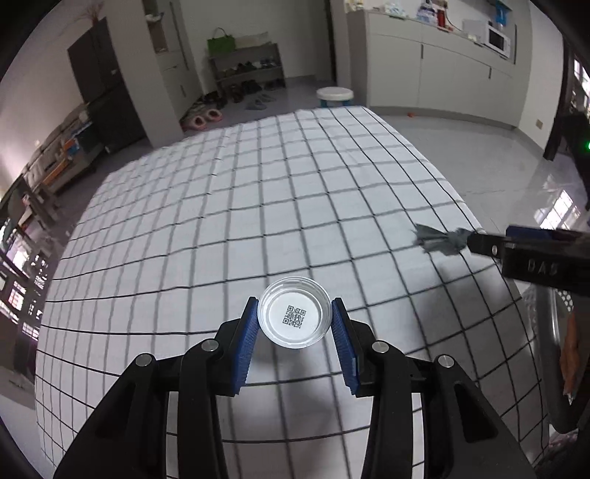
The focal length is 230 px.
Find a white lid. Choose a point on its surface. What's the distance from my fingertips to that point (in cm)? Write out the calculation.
Where the fingertips would meet: at (294, 305), depth ≈ 13.1 cm
White lid: at (294, 306), depth ≈ 12.8 cm
Ahead = object depth - fingertip depth = 12.8 - 13.1 = -0.3 cm
Right of the fingertips ≈ 0.0 cm
Down from the fingertips ≈ 0.0 cm
Straight-line distance = sqrt(ahead^2 + right^2 + down^2) = sqrt((-0.3)^2 + 0.0^2 + 0.0^2) = 0.3 cm
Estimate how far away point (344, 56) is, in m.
1.283
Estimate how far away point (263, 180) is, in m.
0.287
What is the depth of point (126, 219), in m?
0.289
